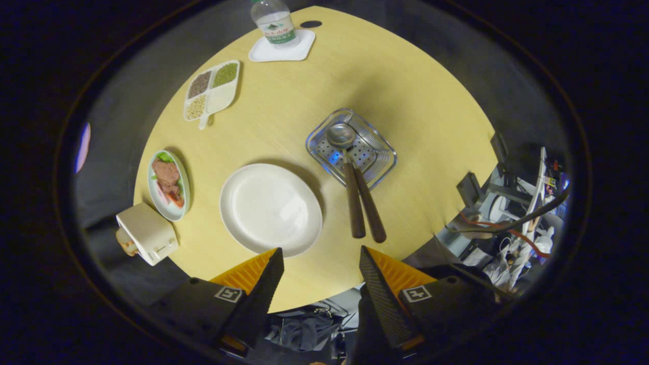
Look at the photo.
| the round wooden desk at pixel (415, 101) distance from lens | 0.260 m |
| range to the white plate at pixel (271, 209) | 0.303 m |
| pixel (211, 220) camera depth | 0.324 m |
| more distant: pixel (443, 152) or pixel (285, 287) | pixel (285, 287) |
